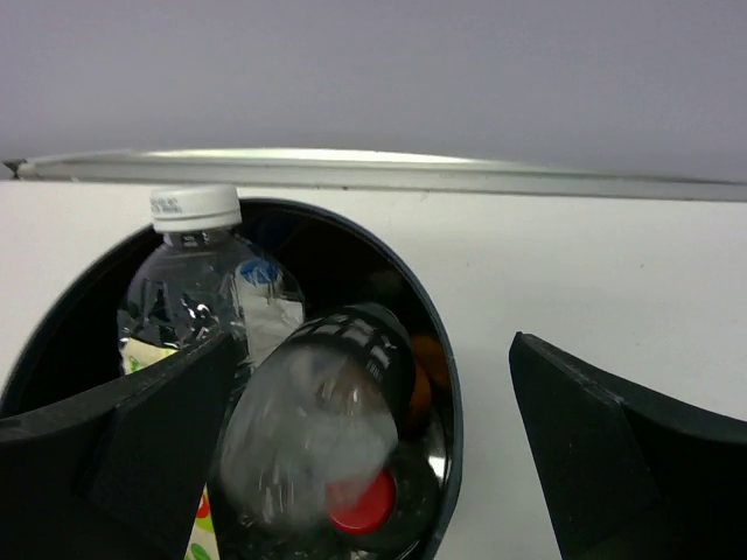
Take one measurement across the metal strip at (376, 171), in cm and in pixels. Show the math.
Physical span ~ 5.0 cm
Opposite edges: (376, 190), (377, 151)
Span in the image = sqrt((377 - 376)**2 + (190 - 151)**2) = 39 px
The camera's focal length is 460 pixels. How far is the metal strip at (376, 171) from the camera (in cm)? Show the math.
Distance from the camera = focal length * physical span / span in the image = 460 * 5.0 / 39 = 59.0 cm
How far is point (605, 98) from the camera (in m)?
0.433
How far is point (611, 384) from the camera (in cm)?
9.6
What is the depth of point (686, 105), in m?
0.426
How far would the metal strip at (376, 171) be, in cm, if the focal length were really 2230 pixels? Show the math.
Distance from the camera = focal length * physical span / span in the image = 2230 * 5.0 / 39 = 285.9 cm
